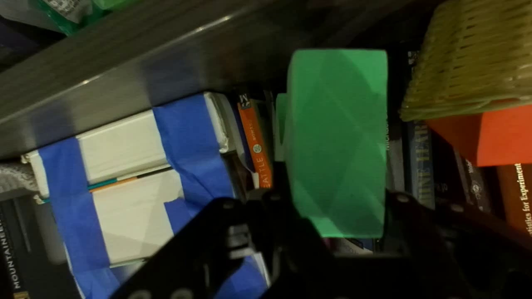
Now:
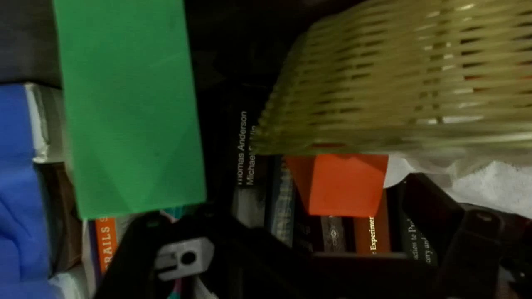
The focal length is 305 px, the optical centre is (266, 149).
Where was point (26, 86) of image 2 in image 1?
[205, 95]
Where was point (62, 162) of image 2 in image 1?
[235, 150]
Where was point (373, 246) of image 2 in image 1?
[524, 197]
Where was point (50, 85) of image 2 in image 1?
[217, 92]
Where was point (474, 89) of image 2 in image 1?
out of view
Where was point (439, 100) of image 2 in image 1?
out of view
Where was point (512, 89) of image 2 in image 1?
out of view
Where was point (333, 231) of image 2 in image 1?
[475, 186]
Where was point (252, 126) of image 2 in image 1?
hidden
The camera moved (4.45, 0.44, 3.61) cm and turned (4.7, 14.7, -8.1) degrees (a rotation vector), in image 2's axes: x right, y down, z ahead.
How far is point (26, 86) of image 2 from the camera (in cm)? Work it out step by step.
Match in image 1: (205, 95)
Lens distortion: small
Without the rotation = (205, 95) rotated by (-4.7, -14.7, 8.1) degrees = (126, 103)
Disparity in x = 126 - 26 = 100 px
Pixels from centre = 126 - 266 = -140 px
Depth = (focal length * move right - pixels from centre * move ahead) / disparity = (305 * 4.45 - (-140) * 3.61) / 100 = (1357.25 - (-505.4)) / 100 = 1862.65 / 100 = 18.6 cm
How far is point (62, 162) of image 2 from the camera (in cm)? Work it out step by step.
Match in image 1: (235, 150)
Lens distortion: small
Without the rotation = (235, 150) rotated by (-4.7, -14.7, 8.1) degrees = (150, 166)
Disparity in x = 150 - 62 = 88 px
Pixels from centre = 150 - 266 = -116 px
Depth = (focal length * move right - pixels from centre * move ahead) / disparity = (305 * 4.45 - (-116) * 3.61) / 88 = (1357.25 - (-418.76)) / 88 = 1776.01 / 88 = 20.2 cm
